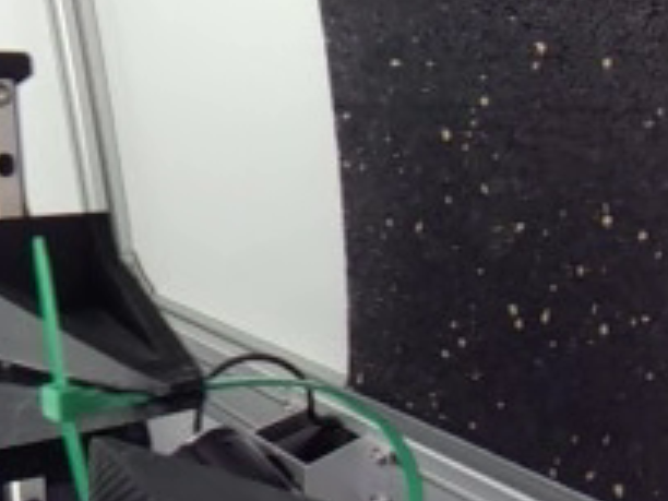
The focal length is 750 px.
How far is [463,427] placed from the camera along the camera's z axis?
481mm

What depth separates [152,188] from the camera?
0.73 meters

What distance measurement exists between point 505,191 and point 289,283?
0.793ft

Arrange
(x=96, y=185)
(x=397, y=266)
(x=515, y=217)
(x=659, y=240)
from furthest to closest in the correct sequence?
1. (x=96, y=185)
2. (x=397, y=266)
3. (x=515, y=217)
4. (x=659, y=240)

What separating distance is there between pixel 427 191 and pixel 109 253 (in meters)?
0.30

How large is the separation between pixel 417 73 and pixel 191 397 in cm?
34.2

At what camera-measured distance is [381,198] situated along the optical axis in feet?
1.60

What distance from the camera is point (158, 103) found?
687 millimetres

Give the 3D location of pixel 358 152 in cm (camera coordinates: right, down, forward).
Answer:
(1.8, -6.4, 49.4)

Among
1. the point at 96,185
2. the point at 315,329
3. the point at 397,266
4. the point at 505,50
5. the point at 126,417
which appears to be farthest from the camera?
the point at 96,185

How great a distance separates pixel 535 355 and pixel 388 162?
0.15 meters

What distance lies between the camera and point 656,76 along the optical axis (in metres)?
0.33

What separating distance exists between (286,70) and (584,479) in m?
0.34

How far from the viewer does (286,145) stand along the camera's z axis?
0.56 m

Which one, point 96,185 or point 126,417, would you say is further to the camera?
point 96,185

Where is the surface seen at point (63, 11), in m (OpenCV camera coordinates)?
(-0.267, -0.251, 0.707)

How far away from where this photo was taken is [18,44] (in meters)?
0.70

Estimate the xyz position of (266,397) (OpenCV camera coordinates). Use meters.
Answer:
(-0.052, 0.119, 0.602)

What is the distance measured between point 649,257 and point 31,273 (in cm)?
30.2

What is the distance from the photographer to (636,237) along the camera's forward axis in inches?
14.19

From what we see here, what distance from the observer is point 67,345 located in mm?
137

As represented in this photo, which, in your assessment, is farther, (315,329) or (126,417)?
(315,329)

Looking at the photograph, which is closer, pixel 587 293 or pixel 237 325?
pixel 587 293
